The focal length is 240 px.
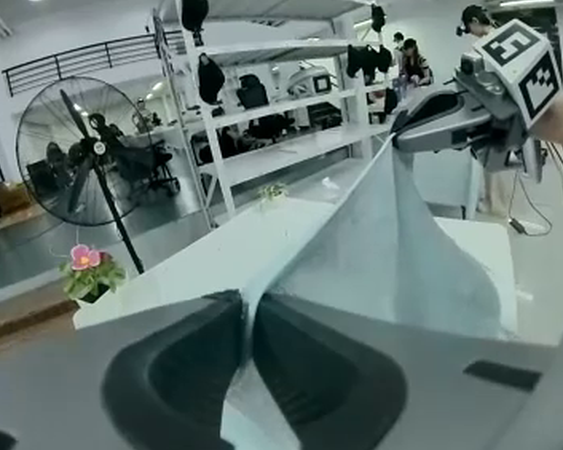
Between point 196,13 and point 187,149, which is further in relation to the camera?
point 187,149

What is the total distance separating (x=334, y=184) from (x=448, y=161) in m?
1.123

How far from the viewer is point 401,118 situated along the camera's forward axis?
24.9 cm

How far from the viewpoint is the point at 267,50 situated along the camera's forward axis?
53.12 inches

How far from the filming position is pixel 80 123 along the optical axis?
84.7 cm

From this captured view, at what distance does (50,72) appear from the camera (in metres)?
3.711

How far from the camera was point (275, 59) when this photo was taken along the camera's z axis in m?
1.846

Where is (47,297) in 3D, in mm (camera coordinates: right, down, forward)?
(-1595, 598, 1231)

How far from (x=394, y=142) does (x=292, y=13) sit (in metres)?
2.389

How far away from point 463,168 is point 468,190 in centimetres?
16.4

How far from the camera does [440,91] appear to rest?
234 mm

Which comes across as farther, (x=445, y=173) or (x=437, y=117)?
(x=445, y=173)

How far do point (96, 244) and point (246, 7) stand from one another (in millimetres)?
2331

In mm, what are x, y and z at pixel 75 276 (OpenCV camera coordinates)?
(-365, 111, 348)

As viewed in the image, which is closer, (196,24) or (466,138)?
(466,138)

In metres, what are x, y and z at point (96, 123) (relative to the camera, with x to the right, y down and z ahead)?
(-0.954, -0.498, 0.949)

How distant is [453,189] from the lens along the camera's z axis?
1554mm

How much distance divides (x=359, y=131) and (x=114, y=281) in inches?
92.45

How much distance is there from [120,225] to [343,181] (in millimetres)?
2050

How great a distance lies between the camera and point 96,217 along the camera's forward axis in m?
1.034

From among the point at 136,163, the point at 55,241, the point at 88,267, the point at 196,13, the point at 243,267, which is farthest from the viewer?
the point at 55,241

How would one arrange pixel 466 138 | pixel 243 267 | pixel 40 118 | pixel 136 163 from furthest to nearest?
pixel 136 163 > pixel 40 118 > pixel 243 267 > pixel 466 138

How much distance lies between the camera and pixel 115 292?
1.330ft
